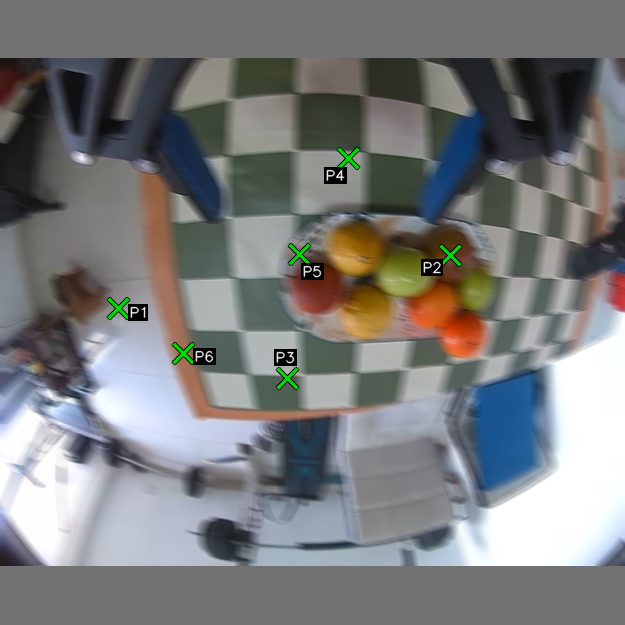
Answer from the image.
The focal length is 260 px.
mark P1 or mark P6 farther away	Mark P1.
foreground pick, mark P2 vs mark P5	Mark P2.
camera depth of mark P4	24.9 centimetres.
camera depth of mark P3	37.2 centimetres.
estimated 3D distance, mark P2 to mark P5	16.1 centimetres.
